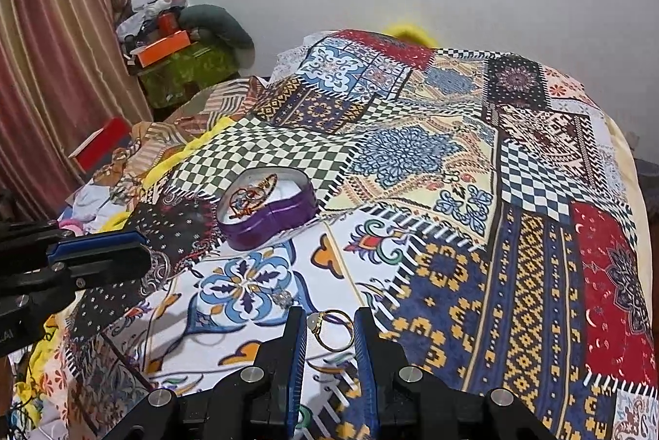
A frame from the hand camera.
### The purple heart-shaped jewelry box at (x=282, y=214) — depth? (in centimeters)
The distance from the camera to the purple heart-shaped jewelry box at (x=282, y=214) is 28.6 cm.

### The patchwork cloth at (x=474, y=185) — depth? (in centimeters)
The distance from the camera to the patchwork cloth at (x=474, y=185) is 25.8 cm.

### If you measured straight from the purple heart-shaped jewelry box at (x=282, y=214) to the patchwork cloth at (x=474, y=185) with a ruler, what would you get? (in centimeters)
Taking depth into account, the purple heart-shaped jewelry box at (x=282, y=214) and the patchwork cloth at (x=474, y=185) are 18.7 cm apart.

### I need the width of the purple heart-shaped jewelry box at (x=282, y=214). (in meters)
The purple heart-shaped jewelry box at (x=282, y=214) has a width of 0.098 m.

